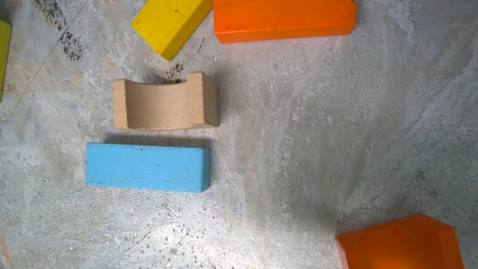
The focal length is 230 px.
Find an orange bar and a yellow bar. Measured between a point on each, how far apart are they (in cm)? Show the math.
Orange bar: at (306, 7), depth ≈ 14.1 cm
Yellow bar: at (179, 5), depth ≈ 14.9 cm
Difference across the image ≈ 8.2 cm
Depth difference = 14.9 - 14.1 = 0.8 cm
Total distance = sqrt(difference across the image^2 + depth difference^2) = sqrt(8.2^2 + 0.8^2) = 8.2 cm
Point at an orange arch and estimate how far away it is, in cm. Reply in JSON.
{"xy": [413, 244], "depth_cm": 13.9}
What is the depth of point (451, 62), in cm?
14.7
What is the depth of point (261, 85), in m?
0.159
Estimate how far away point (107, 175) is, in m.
0.159
